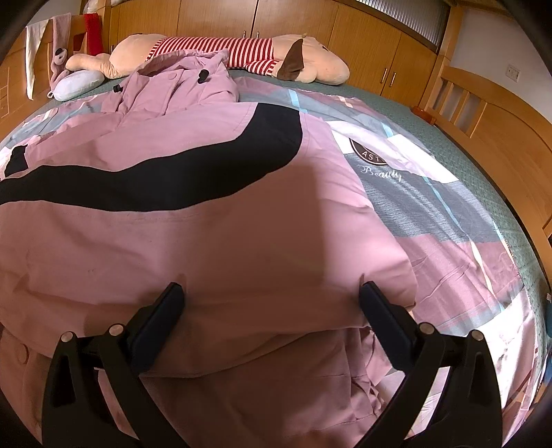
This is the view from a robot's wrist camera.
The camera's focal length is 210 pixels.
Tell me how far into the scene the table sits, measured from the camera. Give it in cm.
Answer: I'd need a view that shows the table, and this one doesn't.
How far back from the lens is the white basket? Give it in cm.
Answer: I don't see any white basket in this image.
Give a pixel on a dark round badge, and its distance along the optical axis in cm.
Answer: (367,152), 29.7 cm
